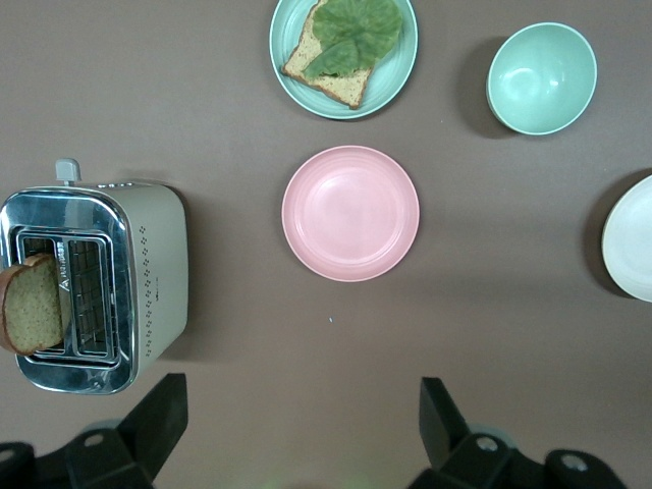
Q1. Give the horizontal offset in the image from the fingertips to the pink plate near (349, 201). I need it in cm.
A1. 4.0 centimeters to the right

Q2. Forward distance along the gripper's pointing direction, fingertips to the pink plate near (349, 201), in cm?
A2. 43.4 centimeters

